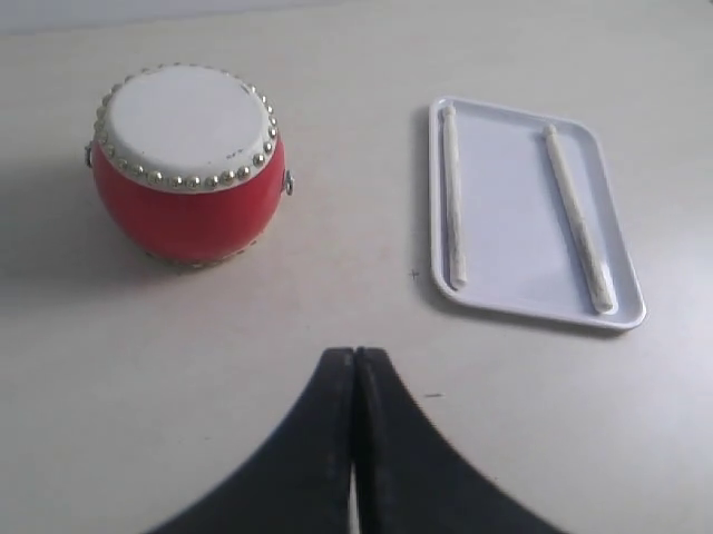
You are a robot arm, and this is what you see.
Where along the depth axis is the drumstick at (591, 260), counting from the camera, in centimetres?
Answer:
Roughly 50 cm.
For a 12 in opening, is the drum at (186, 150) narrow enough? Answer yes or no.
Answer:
yes
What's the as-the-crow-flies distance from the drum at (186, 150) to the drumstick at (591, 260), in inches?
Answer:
Straight line: 14 in.
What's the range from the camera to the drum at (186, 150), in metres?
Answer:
I'd say 0.36 m.
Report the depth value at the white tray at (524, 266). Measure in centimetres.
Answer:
50 cm.
